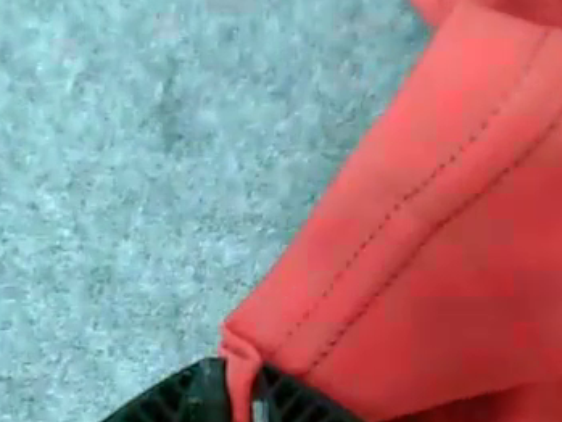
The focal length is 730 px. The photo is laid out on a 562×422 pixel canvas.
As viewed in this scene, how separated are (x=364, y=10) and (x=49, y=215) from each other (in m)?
0.073

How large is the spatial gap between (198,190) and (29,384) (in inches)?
2.29

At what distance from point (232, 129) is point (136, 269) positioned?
0.036 metres

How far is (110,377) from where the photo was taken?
0.521ft

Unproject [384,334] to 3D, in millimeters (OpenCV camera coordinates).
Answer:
(19, 23, 133)

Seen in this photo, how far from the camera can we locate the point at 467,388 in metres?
0.140

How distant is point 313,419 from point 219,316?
0.050m

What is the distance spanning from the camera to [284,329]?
0.436 ft

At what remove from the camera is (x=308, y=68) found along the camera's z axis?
0.462 feet

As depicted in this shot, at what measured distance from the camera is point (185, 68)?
140mm

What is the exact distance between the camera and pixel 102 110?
14.1 cm

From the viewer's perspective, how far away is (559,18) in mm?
120

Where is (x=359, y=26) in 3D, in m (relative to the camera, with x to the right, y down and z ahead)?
(0.015, -0.034, 0.139)

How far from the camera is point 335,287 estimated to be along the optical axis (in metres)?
0.130

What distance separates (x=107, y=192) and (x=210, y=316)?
0.034 metres

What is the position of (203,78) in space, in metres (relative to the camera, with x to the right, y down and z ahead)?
(-0.015, -0.025, 0.140)

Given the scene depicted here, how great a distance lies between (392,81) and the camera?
5.62 inches
